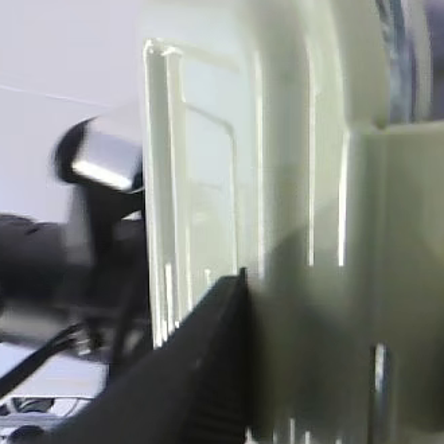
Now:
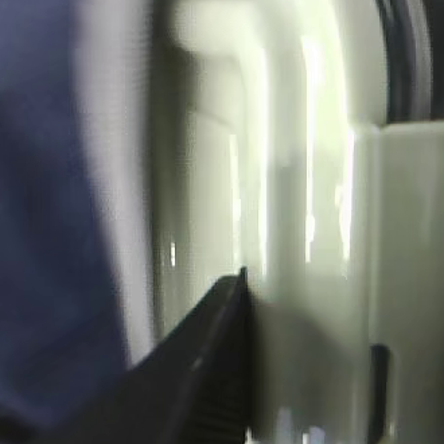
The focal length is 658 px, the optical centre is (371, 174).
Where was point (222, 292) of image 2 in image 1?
on the gripper
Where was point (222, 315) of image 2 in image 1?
on the gripper
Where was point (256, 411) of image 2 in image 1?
on the gripper
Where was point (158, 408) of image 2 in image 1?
on the gripper
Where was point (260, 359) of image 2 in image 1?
on the gripper
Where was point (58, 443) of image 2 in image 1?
on the gripper
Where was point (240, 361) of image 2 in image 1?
on the gripper
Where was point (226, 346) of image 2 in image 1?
on the gripper
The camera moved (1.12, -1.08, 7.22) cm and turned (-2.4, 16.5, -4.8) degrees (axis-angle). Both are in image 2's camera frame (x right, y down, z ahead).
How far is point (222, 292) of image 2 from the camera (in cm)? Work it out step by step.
Match in image 1: it moves with the camera, so can't triangulate
Depth ≈ 10.5 cm
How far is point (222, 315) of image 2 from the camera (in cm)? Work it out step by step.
Match in image 1: it moves with the camera, so can't triangulate
Depth ≈ 9.8 cm
